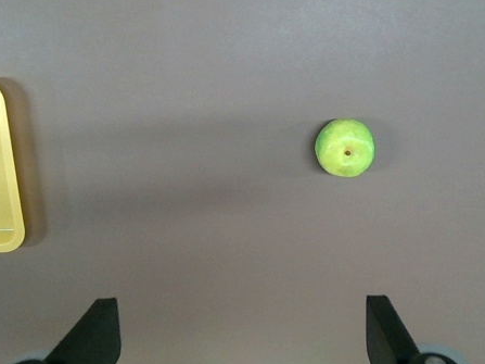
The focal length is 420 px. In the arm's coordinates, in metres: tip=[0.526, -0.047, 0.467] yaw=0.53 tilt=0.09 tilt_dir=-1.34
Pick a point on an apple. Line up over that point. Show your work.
Apple: pixel (345, 147)
Spot straight below the gripper: (268, 128)
Offset right in the picture ≈ 0.105 m
Offset up in the picture ≈ -0.016 m
Picture right, in the arm's axes = (cos(yaw), sin(yaw)) = (cos(0.53), sin(0.53)) = (0.863, 0.506)
Picture up, in the arm's axes = (-sin(yaw), cos(yaw)) = (-0.506, 0.863)
Move = offset right · picture right + offset up · picture up = 0.105 · (0.863, 0.506) + (-0.016) · (-0.506, 0.863) = (0.099, 0.039) m
Goal = tip + move = (0.526, -0.047) + (0.099, 0.039) = (0.625, -0.008) m
Distance to move = √(0.099² + 0.039²) = 0.106 m
Lined up already (within 0.02 m)? 0.106 ≥ 0.02, so no
